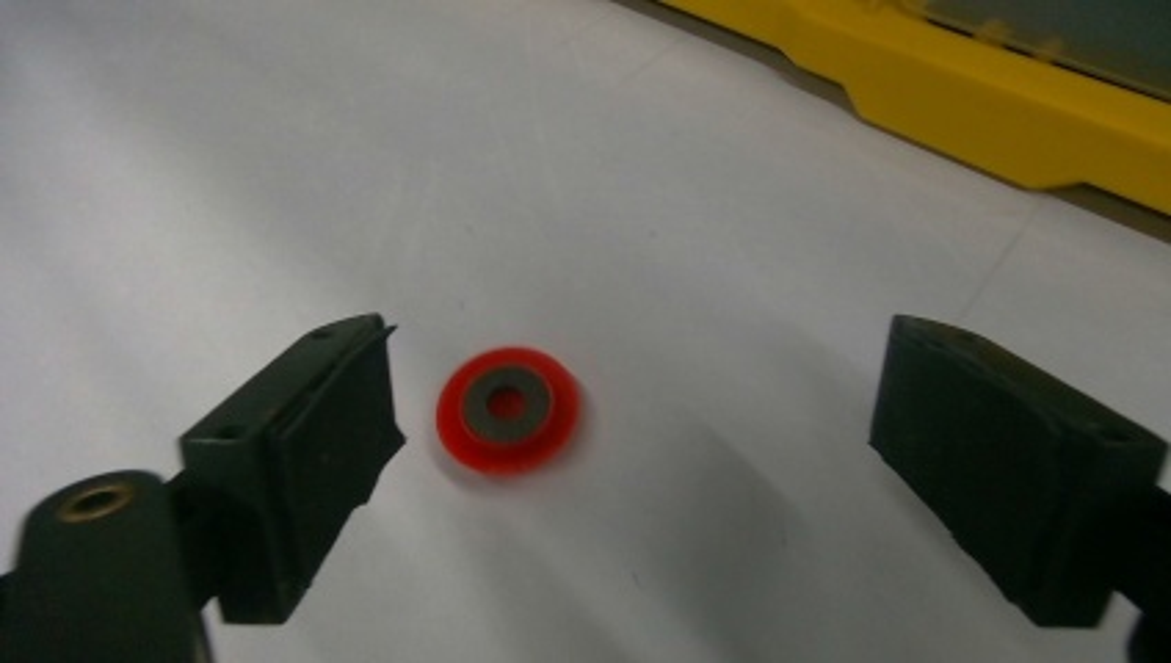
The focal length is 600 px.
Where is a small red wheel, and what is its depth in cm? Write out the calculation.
Pixel: (506, 412)
Opposite edges: (437, 411), (575, 411)
Apparent span = 575 - 437 = 138 px
Actual span ≈ 2.8 cm
Distance = focal length * actual span / apparent span = 600 * 2.8 / 138 = 12.2 cm
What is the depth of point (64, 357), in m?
0.143
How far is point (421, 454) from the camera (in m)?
0.125
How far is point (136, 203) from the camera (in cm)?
17.2
